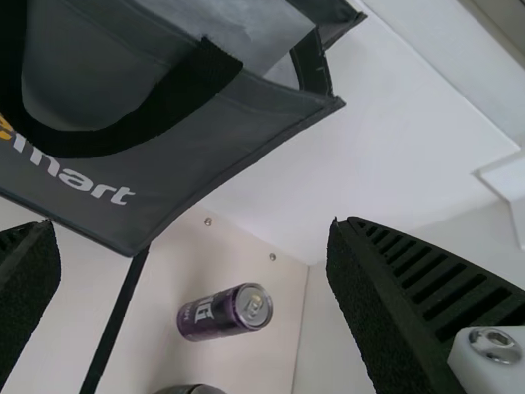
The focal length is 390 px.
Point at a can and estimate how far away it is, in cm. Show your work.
Location: (223, 312)
Edges: (217, 293), (231, 335)
Span in the image = √((231 - 217)² + (335 - 293)²) = 44 px
Physical span ≈ 5.4 cm
Distance = focal length · physical span / span in the image = 390 · 5.4 / 44 = 47.9 cm
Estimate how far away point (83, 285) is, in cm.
51.5
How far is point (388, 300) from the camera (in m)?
0.078
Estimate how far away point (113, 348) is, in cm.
50.7
